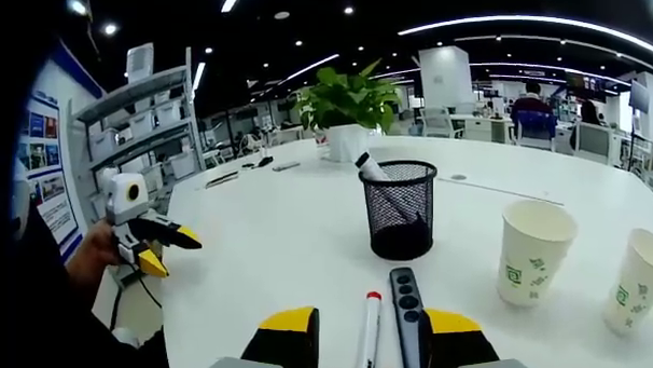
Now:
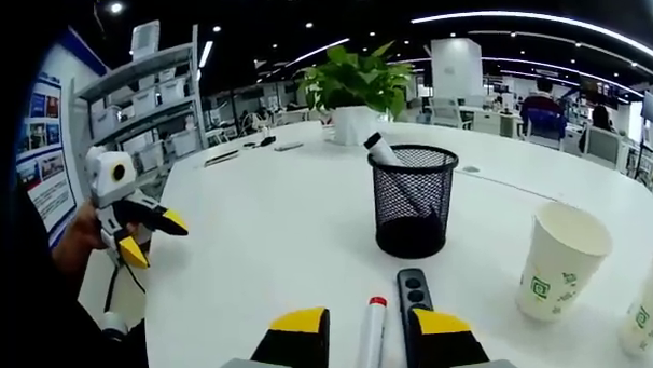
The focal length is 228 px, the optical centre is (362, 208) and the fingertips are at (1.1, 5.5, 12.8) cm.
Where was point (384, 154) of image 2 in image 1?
[372, 171]
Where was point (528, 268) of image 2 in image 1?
[502, 259]
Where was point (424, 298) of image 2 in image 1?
[412, 291]
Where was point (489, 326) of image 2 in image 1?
[473, 313]
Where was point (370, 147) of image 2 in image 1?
[360, 165]
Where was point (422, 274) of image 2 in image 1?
[411, 271]
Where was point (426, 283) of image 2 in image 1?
[414, 279]
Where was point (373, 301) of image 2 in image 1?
[370, 295]
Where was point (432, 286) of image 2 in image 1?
[420, 281]
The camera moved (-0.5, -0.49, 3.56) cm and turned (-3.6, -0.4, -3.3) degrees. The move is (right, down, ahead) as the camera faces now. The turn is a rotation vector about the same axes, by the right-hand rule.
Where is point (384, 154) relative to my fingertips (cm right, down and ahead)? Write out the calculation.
Same point in image 1: (372, 171)
Lens distortion: small
Without the rotation = (372, 171) rotated by (3.6, 0.4, 3.3) degrees = (376, 157)
Disparity in x = 376 - 384 = -8 px, too small to triangulate
Depth by eye ~ 21.6 cm
Right of the camera = (x - centre x) * depth / focal length = (384 - 362) * 21.6 / 228 = 2.1 cm
Down from the camera = (y - centre y) * depth / focal length = (154 - 208) * 21.6 / 228 = -5.1 cm
Offset = (right, down, depth) - fingertips = (2.1, -5.1, 21.6) - (1.1, 5.5, 12.8) = (1.0, -10.6, 8.8) cm
Would the fingertips close on that exact spot? no
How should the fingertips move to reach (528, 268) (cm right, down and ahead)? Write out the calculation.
Same point in image 1: (502, 259)
Lens distortion: too large to triangulate
Depth by eye ~ 13.6 cm
Right of the camera ~ 12.7 cm
Down from the camera ~ 4.5 cm
Offset = (right, down, depth) - fingertips = (12.7, 4.5, 13.6) - (1.1, 5.5, 12.8) = (11.6, -1.0, 0.8) cm
Would the fingertips close on that exact spot? no
